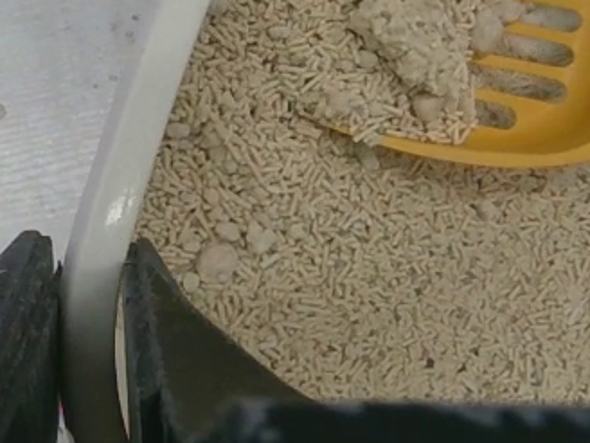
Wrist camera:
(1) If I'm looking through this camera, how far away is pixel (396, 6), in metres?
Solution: 0.22
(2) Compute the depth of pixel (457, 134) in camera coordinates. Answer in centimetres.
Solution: 23
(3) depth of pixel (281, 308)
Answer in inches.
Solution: 9
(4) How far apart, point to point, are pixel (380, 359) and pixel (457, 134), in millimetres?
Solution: 67
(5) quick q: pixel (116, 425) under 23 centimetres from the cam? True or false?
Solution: True
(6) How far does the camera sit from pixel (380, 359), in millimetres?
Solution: 238
